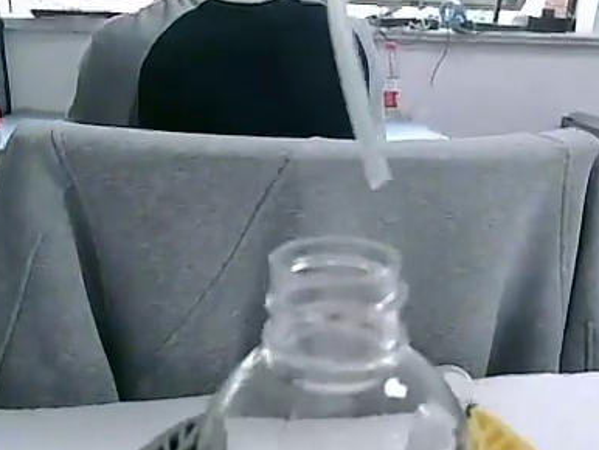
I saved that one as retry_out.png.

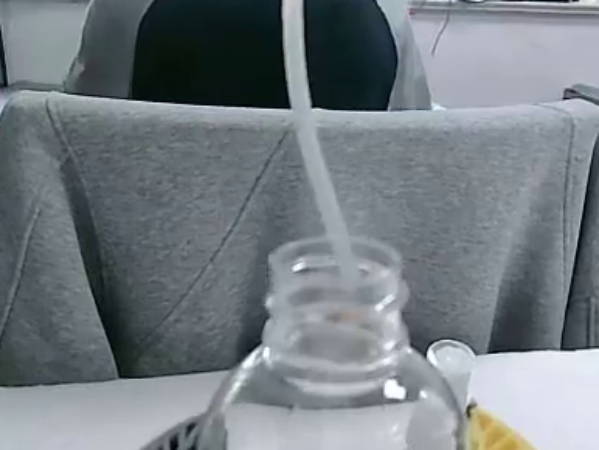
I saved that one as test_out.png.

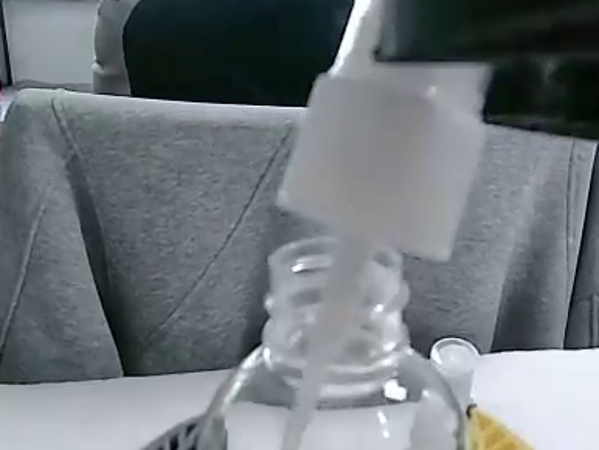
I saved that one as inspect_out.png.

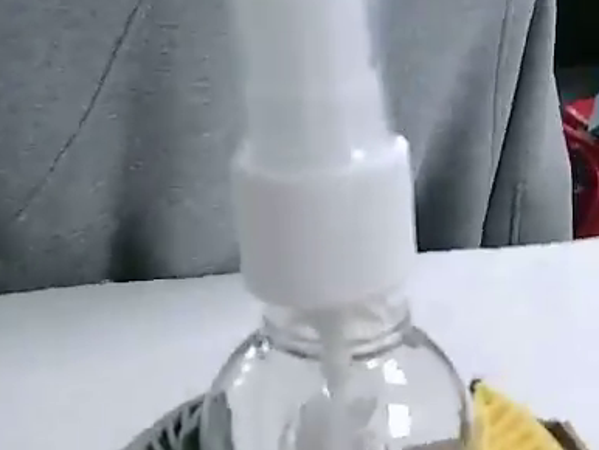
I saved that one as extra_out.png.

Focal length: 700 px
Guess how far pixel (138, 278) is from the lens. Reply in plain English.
The camera is separated from pixel (138, 278) by 47cm.
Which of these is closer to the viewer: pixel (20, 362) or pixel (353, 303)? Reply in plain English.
Of pixel (20, 362) and pixel (353, 303), the shallower in depth is pixel (353, 303).
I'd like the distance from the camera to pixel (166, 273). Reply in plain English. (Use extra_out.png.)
Pixel (166, 273) is at a depth of 47cm.
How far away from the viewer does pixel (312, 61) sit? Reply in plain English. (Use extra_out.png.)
From where the picture was taken, pixel (312, 61) is about 8cm away.
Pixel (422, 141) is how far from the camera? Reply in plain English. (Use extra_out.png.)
In camera coordinates, pixel (422, 141) has a depth of 48cm.
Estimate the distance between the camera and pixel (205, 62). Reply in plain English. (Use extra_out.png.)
The camera is separated from pixel (205, 62) by 41cm.
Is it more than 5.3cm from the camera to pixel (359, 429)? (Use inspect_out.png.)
yep
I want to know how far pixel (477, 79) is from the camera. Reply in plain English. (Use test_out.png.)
Pixel (477, 79) appears at a camera distance of 222cm.
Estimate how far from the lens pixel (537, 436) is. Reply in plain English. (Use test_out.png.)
The distance from the camera to pixel (537, 436) is 43cm.
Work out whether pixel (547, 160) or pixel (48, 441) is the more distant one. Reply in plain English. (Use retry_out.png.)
Of the pair pixel (547, 160) and pixel (48, 441), the one farther out is pixel (547, 160).
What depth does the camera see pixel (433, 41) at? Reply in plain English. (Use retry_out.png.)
From the lens, pixel (433, 41) is about 218cm away.
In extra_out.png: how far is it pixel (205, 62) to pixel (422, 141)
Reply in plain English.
A straight line from pixel (205, 62) to pixel (422, 141) would be 16cm long.
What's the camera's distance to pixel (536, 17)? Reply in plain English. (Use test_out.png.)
Seen from the camera, pixel (536, 17) lies at a depth of 219cm.
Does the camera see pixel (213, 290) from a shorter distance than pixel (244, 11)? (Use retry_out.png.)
yep
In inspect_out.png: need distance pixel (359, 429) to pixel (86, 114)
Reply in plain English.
As the crow flies, pixel (359, 429) to pixel (86, 114) is 44cm.
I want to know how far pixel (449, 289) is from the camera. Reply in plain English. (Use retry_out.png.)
The distance between the camera and pixel (449, 289) comes out to 54cm.
